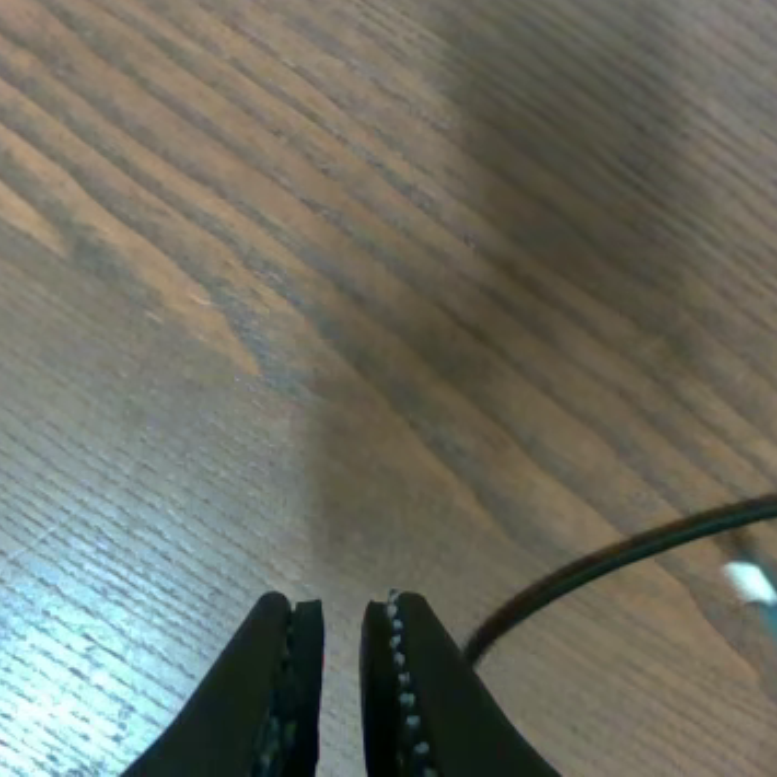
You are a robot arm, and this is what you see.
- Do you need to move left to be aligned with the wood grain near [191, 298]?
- Yes
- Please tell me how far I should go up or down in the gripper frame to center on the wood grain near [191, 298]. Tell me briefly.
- 0.9 centimeters up in the tool frame.
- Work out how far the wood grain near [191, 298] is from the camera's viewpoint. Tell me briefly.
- I'd estimate 18.9 centimeters.
